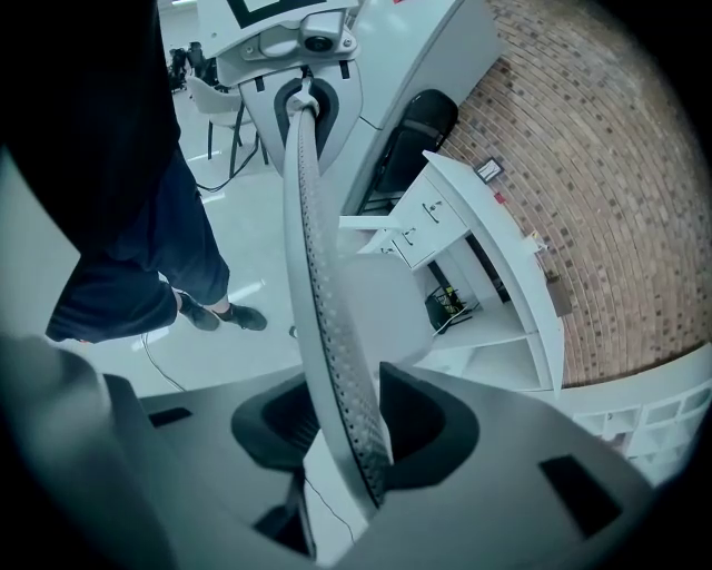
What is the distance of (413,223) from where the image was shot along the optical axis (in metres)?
0.760

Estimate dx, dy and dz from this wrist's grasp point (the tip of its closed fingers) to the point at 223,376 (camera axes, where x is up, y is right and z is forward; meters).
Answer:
(-0.384, -0.603, 0.486)

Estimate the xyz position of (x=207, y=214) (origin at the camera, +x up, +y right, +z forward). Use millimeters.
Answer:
(439, -957, 833)

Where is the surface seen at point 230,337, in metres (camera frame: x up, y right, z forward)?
(-0.268, -0.597, 0.676)

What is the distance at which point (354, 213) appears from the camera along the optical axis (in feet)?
3.625

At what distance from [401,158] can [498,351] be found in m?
1.344

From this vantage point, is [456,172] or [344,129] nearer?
[344,129]

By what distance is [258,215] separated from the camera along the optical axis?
0.962m

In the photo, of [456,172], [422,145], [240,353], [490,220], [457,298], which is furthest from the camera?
[457,298]

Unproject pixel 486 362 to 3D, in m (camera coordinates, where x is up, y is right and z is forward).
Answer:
(-0.528, 0.865, 0.874)

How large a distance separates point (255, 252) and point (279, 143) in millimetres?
918

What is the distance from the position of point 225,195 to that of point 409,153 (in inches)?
48.25

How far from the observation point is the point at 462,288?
44.82 inches

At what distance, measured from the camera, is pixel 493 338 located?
0.635 meters

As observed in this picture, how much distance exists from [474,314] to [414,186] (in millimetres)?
941

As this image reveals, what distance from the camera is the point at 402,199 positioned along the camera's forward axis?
2.478 ft

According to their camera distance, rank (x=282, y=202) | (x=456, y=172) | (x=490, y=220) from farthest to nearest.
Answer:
(x=282, y=202) → (x=456, y=172) → (x=490, y=220)

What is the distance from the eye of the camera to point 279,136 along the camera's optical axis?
4.23 inches

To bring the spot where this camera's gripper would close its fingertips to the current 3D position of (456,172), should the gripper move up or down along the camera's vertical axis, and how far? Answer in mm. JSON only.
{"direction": "up", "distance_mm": 536}

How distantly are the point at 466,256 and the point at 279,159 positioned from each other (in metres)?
1.184

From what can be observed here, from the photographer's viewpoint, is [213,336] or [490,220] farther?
[213,336]

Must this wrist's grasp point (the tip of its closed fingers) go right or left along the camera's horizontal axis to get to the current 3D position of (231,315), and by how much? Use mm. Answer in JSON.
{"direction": "left", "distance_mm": 549}

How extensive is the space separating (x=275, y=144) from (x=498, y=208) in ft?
3.304

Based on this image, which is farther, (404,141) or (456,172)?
(404,141)

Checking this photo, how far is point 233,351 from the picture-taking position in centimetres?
65.8

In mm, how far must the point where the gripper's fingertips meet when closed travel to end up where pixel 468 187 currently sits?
808

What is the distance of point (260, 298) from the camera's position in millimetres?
798
